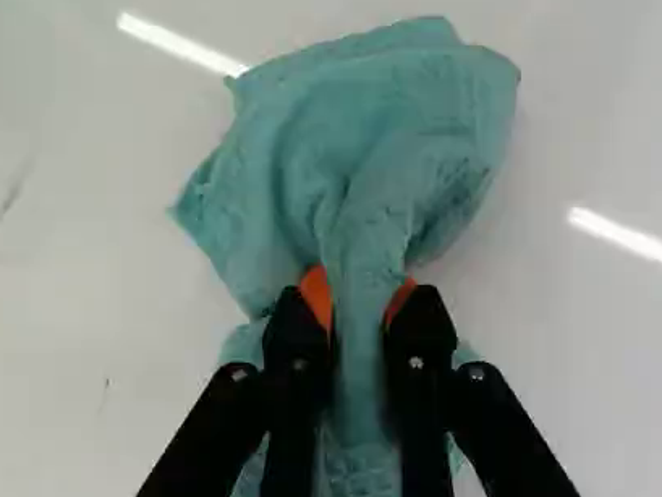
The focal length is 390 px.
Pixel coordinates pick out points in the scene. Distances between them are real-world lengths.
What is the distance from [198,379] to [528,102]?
237mm

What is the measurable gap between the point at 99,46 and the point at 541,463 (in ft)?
0.960

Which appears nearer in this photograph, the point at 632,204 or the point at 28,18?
the point at 632,204

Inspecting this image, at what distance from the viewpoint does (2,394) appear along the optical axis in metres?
0.217

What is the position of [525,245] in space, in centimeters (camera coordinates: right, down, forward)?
(10.5, -0.2, 20.4)

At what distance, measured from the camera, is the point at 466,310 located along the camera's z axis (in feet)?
0.668

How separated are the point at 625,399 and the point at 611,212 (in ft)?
0.316

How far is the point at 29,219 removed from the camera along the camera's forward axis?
8.82 inches

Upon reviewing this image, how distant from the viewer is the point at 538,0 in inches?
8.46

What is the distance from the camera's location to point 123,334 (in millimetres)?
215

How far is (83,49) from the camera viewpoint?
0.756 feet

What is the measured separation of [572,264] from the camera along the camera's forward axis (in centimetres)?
20.1

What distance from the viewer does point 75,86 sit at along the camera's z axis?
0.751 feet

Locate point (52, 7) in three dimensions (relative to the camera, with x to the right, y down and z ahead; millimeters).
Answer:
(-174, -151, 234)

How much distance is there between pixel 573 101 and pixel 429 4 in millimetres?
104

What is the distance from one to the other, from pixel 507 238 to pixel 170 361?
18.9 cm

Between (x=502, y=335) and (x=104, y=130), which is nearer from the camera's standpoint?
(x=502, y=335)

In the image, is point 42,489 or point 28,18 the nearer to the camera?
point 42,489

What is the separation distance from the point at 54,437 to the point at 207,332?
0.092m

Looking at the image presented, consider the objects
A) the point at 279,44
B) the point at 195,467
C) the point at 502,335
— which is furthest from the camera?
the point at 279,44

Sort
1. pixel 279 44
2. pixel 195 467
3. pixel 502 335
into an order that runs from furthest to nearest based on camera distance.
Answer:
pixel 279 44 > pixel 502 335 > pixel 195 467

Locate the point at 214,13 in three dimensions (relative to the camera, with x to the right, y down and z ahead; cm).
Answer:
(-7.1, -14.4, 22.7)

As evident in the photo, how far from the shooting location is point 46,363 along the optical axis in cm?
21.7
